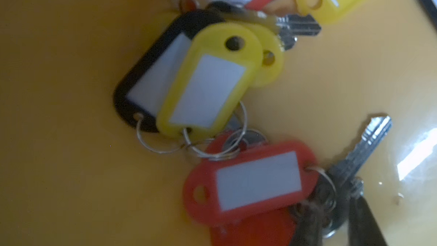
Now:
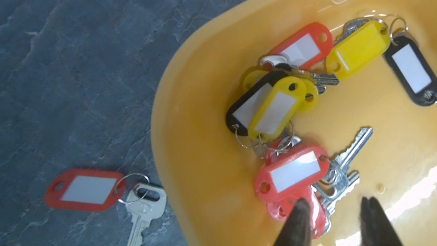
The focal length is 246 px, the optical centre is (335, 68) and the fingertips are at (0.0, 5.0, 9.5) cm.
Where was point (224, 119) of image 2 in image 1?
[113, 103]
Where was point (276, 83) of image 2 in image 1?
[197, 34]
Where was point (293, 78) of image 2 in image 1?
[233, 25]
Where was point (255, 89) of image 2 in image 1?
[162, 46]
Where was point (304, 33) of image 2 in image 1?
out of view
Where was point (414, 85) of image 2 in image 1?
out of view
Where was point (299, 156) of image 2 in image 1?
[265, 161]
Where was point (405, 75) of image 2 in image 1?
out of view
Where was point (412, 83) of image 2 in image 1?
out of view
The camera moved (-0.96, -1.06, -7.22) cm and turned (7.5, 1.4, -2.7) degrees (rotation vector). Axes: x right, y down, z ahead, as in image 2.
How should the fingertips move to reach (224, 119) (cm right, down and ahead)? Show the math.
Same point in image 1: (113, 103)
Lens distortion: small
Corrected for the turn = (113, 103) rotated by (-7.5, -1.4, 2.7) degrees = (94, 127)
Shift in x = 94 − 224 = -130 px
Pixels from centre = 94 − 335 = -241 px
Depth = (focal length × move right − pixels from centre × move ahead) ÷ shift = (246 × (-0.96) − (-241) × (-7.22)) ÷ (-130) = (-236.16 − 1740.02) ÷ (-130) = -1976.18 ÷ (-130) = 15.2 cm
Right of the camera ≈ -6.9 cm
Down from the camera ≈ 2.9 cm
Offset = (right, down, depth) − fingertips = (-6.9, 2.9, 15.2) − (0.0, 5.0, 9.5) = (-6.9, -2.1, 5.7) cm
Would closing now pinch that exact spot? no
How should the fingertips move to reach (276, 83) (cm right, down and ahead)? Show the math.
Same point in image 1: (197, 34)
Lens distortion: small
Corrected for the turn = (197, 34) rotated by (-7.5, -1.4, 2.7) degrees = (192, 60)
Shift in x = 192 − 276 = -84 px
Pixels from centre = 192 − 335 = -143 px
Depth = (focal length × move right − pixels from centre × move ahead) ÷ shift = (246 × (-0.96) − (-143) × (-7.22)) ÷ (-84) = (-236.16 − 1032.46) ÷ (-84) = -1268.62 ÷ (-84) = 15.1 cm
Right of the camera = (x − centre x) × depth ÷ focal length = (276 − 335) × 15.1 ÷ 246 = -3.6 cm
Down from the camera = (y − centre y) × depth ÷ focal length = (83 − 68) × 15.1 ÷ 246 = 0.9 cm
Offset = (right, down, depth) − fingertips = (-3.6, 0.9, 15.1) − (0.0, 5.0, 9.5) = (-3.6, -4.1, 5.6) cm
Would closing now pinch that exact spot? no
